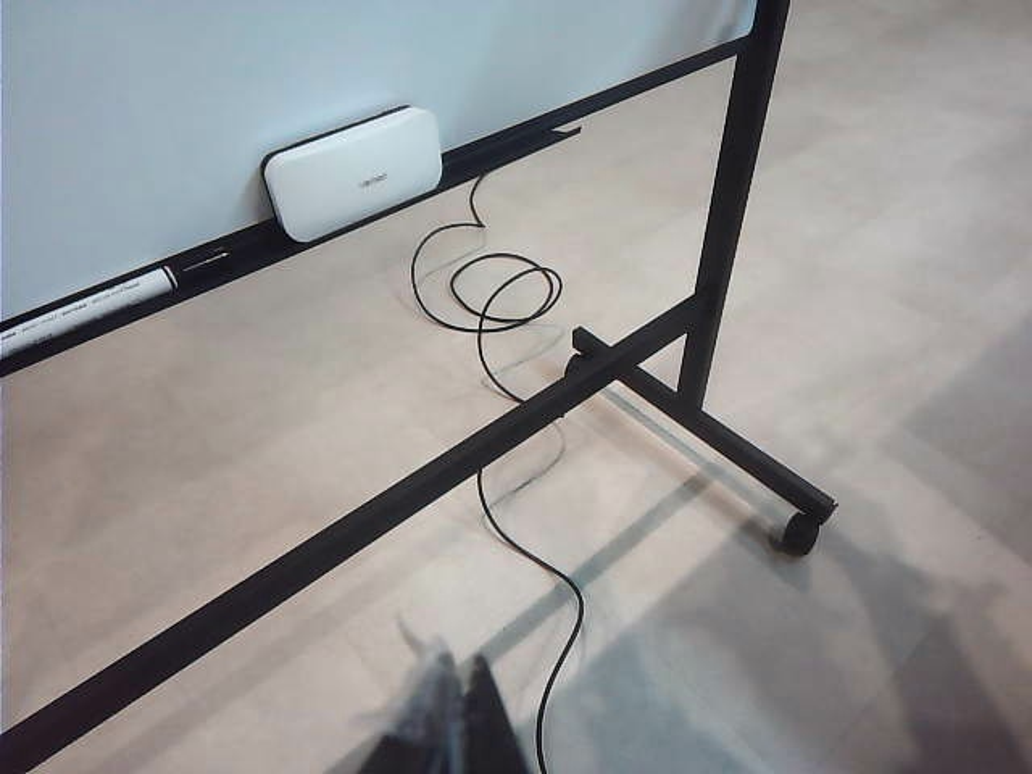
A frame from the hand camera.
Could you estimate the x, y, z coordinates of the castor wheel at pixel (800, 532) relative to the camera? I'd like them in cm, and the axes are x right, y down, z forward. -> (39.3, 20.9, 106.7)
